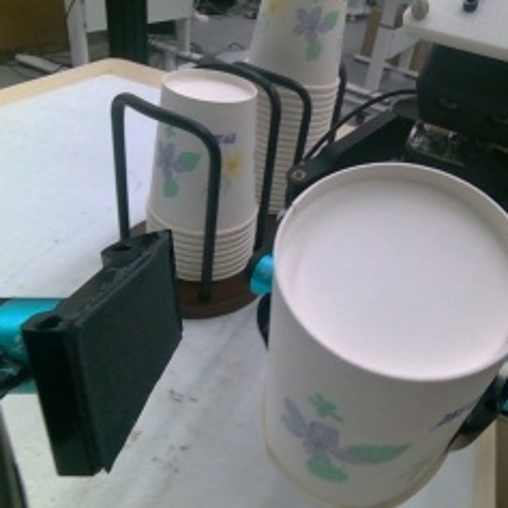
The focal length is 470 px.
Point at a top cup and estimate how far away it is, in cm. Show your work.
Pixel: (299, 26)
Opposite edges: (253, 32), (341, 41)
Apparent size = √((341 − 253)² + (41 − 32)²) = 88 px
Real size ≈ 6.0 cm
Depth = focal length × real size / apparent size = 470 × 6.0 / 88 = 32.0 cm
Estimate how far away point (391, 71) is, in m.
3.109
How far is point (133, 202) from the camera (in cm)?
38.5
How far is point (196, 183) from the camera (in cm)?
26.6
